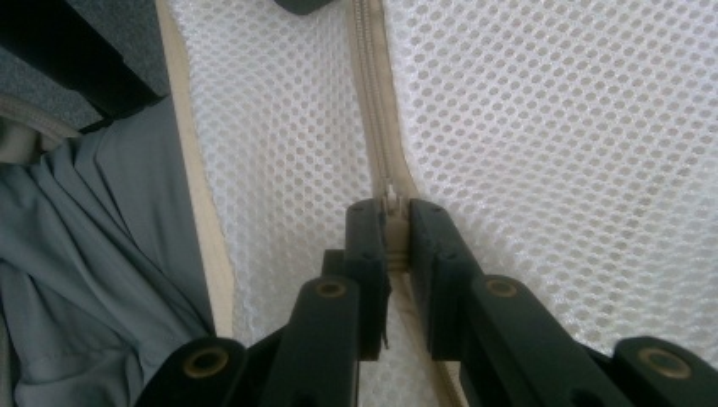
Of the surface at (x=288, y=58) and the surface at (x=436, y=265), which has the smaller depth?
the surface at (x=436, y=265)
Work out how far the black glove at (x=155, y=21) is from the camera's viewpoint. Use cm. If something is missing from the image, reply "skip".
skip
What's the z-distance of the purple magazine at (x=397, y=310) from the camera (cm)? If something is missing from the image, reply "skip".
skip
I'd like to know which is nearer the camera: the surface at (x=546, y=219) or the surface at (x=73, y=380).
the surface at (x=546, y=219)
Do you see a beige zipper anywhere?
yes
